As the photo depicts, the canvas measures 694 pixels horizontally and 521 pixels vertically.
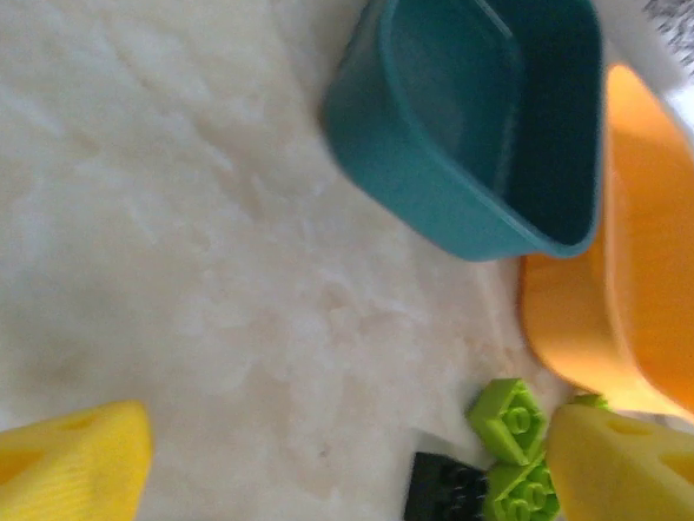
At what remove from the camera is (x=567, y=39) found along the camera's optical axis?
342mm

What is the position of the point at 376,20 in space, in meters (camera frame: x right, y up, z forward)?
(0.012, 0.098, 0.188)

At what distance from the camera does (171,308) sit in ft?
0.578

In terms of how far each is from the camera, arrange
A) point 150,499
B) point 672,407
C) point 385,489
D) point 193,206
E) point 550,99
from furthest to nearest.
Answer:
point 550,99, point 672,407, point 385,489, point 193,206, point 150,499

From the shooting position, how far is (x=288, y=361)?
0.200 m

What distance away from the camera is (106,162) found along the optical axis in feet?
0.572

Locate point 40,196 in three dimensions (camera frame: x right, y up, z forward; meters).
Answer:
(-0.106, 0.022, 0.159)

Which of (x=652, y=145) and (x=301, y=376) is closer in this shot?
(x=301, y=376)

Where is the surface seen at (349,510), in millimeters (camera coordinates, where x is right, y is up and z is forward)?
(1, -108, 200)

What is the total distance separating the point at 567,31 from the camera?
34.2cm

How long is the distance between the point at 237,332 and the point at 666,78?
2.124ft

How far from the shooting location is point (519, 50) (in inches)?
14.46

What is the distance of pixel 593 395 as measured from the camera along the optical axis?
0.302 meters

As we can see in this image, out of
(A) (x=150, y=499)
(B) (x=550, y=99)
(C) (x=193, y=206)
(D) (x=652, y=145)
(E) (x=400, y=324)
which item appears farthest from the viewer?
(D) (x=652, y=145)

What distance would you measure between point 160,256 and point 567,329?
0.732 ft

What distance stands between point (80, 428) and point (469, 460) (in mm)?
218

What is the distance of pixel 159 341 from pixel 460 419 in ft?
0.535

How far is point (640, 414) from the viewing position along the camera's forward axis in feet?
1.200

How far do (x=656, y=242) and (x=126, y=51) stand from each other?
0.432m

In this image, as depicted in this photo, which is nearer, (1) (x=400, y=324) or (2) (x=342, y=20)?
(1) (x=400, y=324)

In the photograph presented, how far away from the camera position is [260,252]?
0.204 meters

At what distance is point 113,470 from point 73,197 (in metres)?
0.119

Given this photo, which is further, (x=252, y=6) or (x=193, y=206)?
(x=252, y=6)
